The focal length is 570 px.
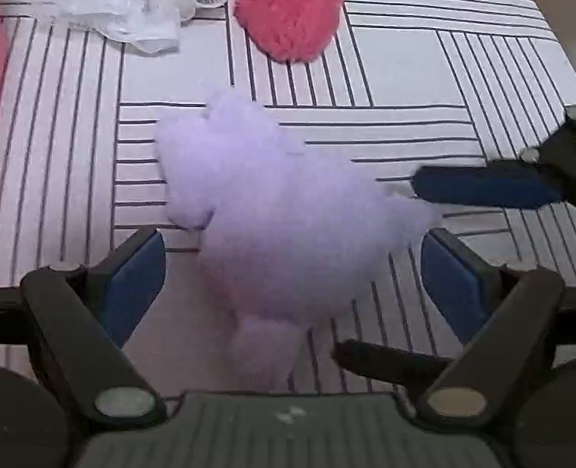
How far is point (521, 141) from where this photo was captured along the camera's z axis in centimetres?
29.0

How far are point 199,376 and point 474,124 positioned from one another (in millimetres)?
192

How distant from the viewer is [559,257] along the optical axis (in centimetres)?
25.9

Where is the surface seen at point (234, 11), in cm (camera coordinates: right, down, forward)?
(-3.0, -12.2, 29.6)

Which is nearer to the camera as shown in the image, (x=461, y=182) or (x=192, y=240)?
(x=461, y=182)

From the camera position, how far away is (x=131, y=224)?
0.754ft

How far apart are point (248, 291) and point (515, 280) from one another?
0.113m

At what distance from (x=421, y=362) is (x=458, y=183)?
0.075 m

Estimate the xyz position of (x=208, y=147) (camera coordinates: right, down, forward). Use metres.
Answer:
(-0.031, -0.033, 0.213)

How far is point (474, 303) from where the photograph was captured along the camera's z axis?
116mm

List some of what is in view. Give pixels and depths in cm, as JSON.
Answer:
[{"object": "striped table", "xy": [433, 64], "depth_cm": 30.5}, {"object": "lilac plush", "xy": [282, 215], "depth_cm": 20.6}]

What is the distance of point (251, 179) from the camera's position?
8.20 inches

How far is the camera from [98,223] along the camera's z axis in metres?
0.227

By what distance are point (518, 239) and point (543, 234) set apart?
0.017 metres

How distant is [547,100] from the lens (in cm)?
31.0

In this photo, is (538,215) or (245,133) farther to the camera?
(538,215)

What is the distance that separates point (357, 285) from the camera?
21.2 cm

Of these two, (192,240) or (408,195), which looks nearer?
(192,240)
